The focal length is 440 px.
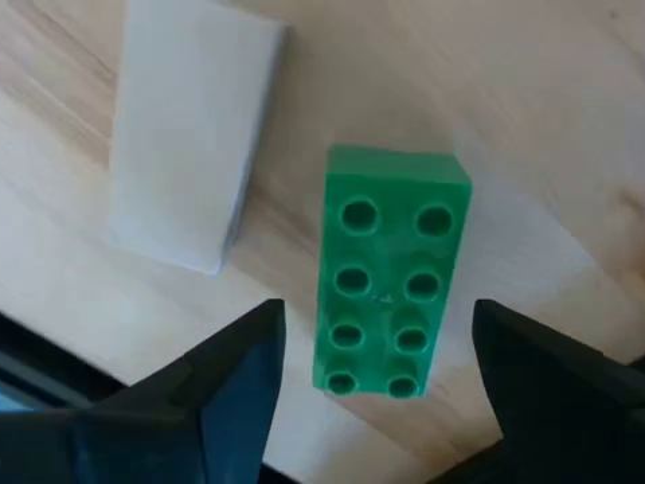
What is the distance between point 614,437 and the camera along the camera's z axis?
0.057 m

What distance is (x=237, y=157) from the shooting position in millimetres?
95

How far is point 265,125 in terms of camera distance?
0.106 m

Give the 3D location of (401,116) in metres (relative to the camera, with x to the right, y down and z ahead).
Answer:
(0.019, -0.030, 0.102)

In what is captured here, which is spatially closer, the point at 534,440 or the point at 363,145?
the point at 534,440

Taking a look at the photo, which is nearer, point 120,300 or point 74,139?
point 74,139

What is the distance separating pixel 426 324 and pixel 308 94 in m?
0.061

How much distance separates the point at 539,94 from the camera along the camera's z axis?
0.097 metres

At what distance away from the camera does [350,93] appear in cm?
10.1

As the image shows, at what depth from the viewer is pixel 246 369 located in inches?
2.91

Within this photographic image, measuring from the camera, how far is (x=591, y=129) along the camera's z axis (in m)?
0.099

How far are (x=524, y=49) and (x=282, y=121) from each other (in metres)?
0.057

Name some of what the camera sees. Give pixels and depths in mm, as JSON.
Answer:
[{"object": "tan block", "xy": [191, 148], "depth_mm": 95}, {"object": "green eight-stud brick", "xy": [393, 291], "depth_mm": 100}]

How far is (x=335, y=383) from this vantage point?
114 mm

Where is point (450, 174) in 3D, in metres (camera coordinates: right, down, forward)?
(0.028, -0.015, 0.092)

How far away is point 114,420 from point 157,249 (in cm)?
7.2

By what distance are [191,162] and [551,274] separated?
0.099 metres

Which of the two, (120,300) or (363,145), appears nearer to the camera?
(363,145)
